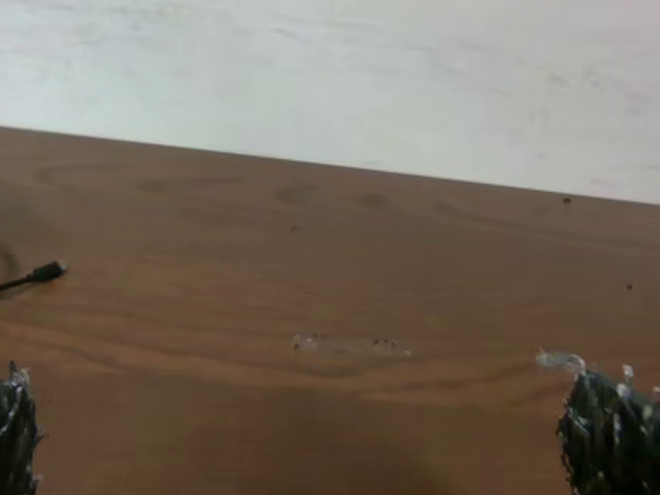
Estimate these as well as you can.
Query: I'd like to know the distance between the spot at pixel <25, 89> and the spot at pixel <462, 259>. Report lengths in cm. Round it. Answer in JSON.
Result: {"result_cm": 48}
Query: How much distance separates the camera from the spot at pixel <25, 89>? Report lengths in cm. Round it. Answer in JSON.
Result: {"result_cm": 54}
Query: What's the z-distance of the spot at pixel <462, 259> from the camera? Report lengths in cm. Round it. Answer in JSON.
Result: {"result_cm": 48}
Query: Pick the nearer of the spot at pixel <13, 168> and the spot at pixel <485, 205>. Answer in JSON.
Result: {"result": "spot at pixel <13, 168>"}
